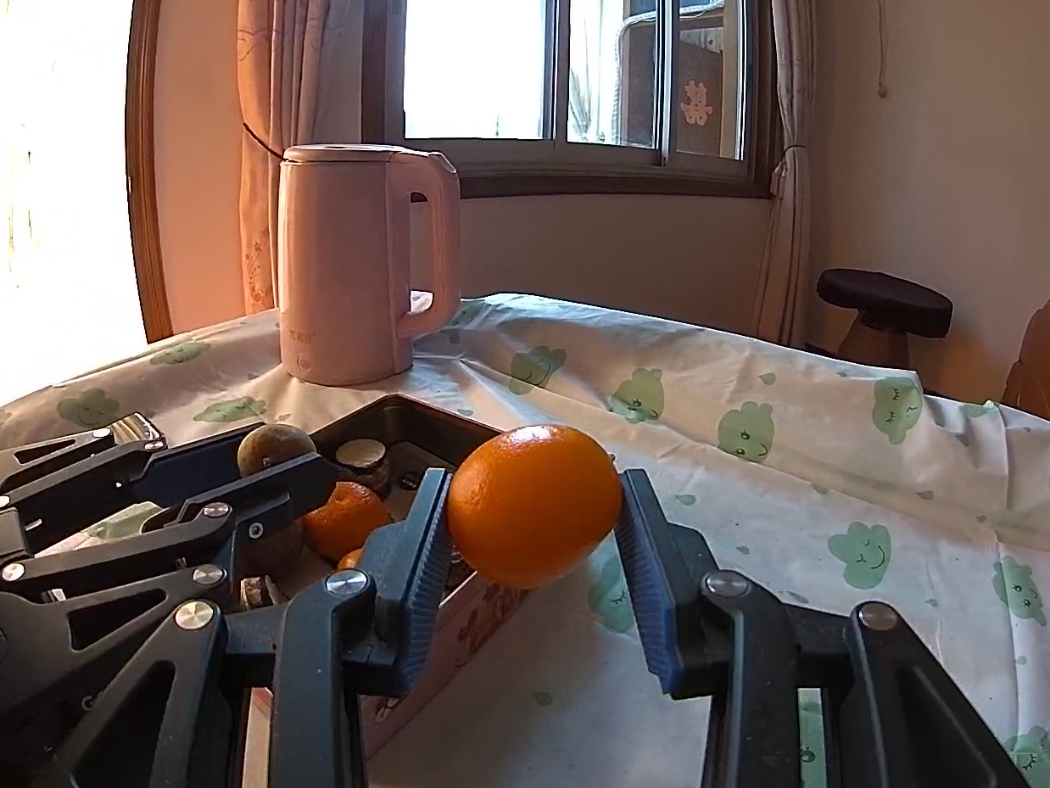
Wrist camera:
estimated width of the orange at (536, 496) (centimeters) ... 3.7
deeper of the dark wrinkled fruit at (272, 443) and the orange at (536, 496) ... dark wrinkled fruit
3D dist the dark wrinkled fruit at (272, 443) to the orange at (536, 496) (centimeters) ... 9.8
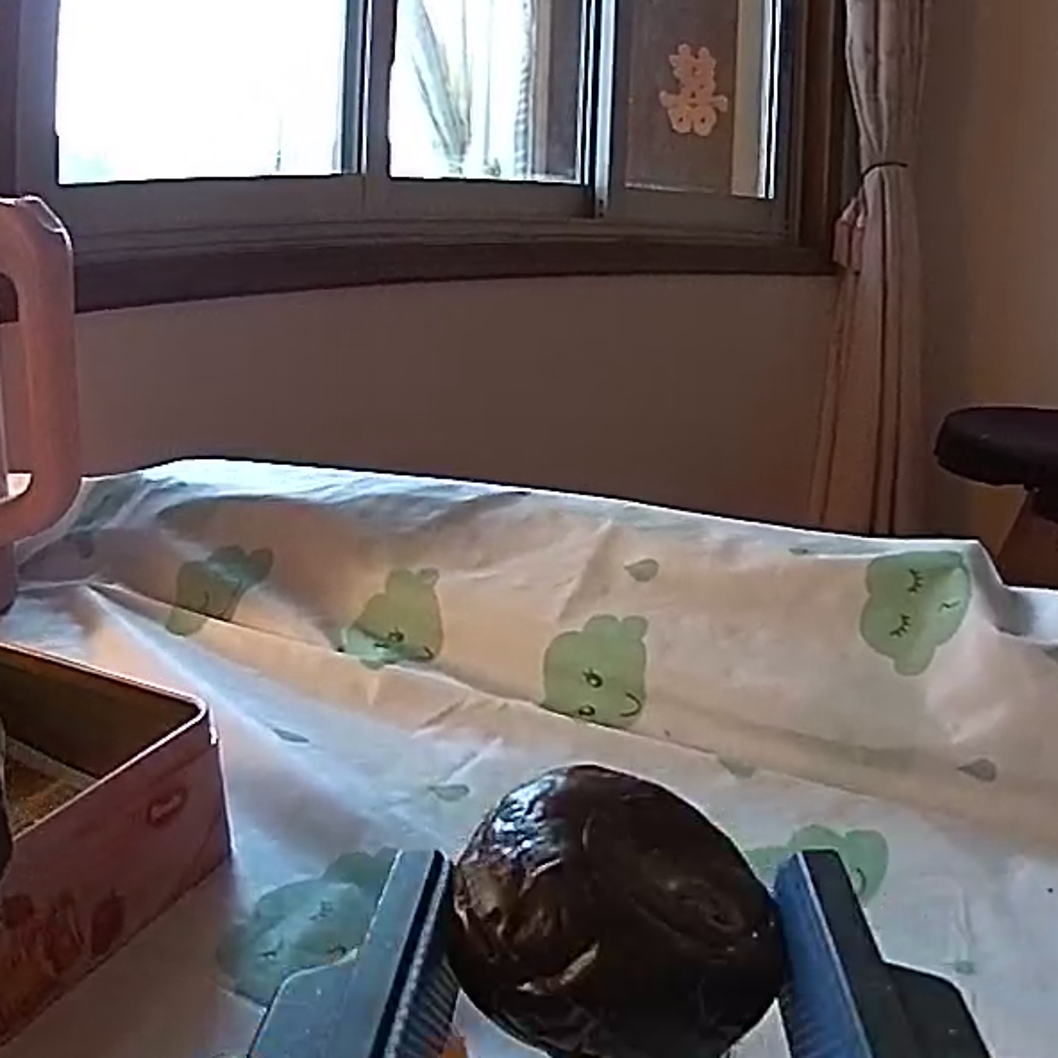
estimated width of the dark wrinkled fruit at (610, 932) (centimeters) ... 3.5
